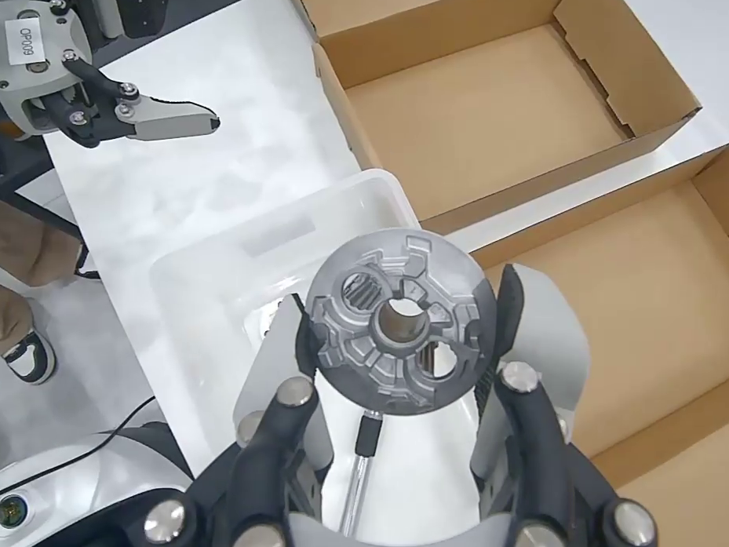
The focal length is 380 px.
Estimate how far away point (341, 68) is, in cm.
40.1
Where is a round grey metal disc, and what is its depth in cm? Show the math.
Position in the image: (399, 324)
Edges: (385, 229), (424, 412)
Apparent size = √((424 − 385)² + (412 − 229)²) = 187 px
Real size ≈ 5.6 cm
Depth = focal length × real size / apparent size = 380 × 5.6 / 187 = 11.4 cm
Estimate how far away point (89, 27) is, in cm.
24.6
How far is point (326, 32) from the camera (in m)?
0.363
